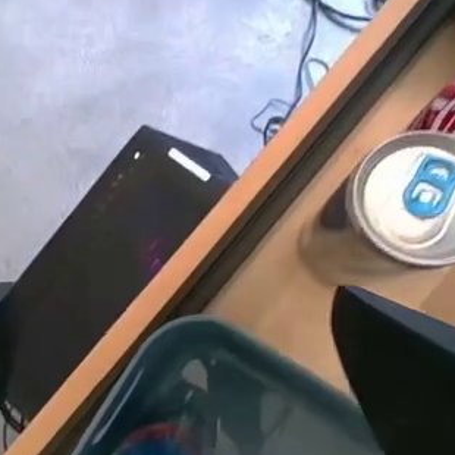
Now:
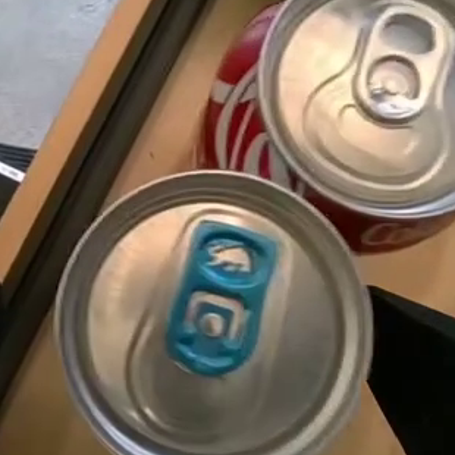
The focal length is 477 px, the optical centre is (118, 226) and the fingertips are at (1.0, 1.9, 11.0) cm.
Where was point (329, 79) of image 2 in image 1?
out of view
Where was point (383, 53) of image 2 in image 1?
out of view
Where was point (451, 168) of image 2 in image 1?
out of view
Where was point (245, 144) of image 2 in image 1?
[450, 130]
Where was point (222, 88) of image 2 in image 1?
[440, 102]
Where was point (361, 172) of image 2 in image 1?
out of view
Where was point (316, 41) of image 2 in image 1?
out of view
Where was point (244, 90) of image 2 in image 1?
out of view
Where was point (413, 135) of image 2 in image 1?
out of view
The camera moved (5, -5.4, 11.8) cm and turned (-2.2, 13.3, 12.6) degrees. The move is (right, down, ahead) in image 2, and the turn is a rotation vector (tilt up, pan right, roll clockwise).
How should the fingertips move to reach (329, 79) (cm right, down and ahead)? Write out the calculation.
Match in image 1: out of view, so can't triangulate
Depth ≈ 9.4 cm
Right of the camera = (x − centre x) × depth / focal length = (329 − 118) × 9.4 / 477 = 4.2 cm
Down from the camera = (y − centre y) × depth / focal length = (79 − 226) × 9.4 / 477 = -2.9 cm
From the fingertips = (right, down, depth) − fingertips = (4.2, -2.9, 9.4) − (1.0, 1.9, 11.0) = (3.2, -4.8, -1.6) cm
If I closed now, would that point be between the fingertips? no
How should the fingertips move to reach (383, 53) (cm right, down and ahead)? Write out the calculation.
Match in image 1: out of view, so can't triangulate
Depth ≈ 9.3 cm
Right of the camera = (x − centre x) × depth / focal length = (383 − 118) × 9.3 / 477 = 5.2 cm
Down from the camera = (y − centre y) × depth / focal length = (53 − 226) × 9.3 / 477 = -3.4 cm
From the fingertips = (right, down, depth) − fingertips = (5.2, -3.4, 9.3) − (1.0, 1.9, 11.0) = (4.2, -5.3, -1.7) cm
If I closed now, would that point be between the fingertips? no
